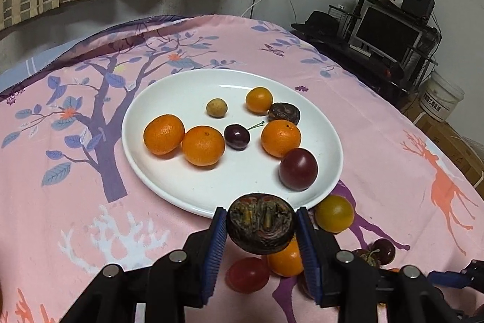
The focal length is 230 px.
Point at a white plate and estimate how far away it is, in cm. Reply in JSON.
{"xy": [175, 169], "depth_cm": 21.6}
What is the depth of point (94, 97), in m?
0.265
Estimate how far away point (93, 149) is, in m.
0.208
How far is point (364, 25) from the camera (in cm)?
126.4
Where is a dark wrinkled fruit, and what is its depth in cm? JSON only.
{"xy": [260, 227], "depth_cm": 10.6}
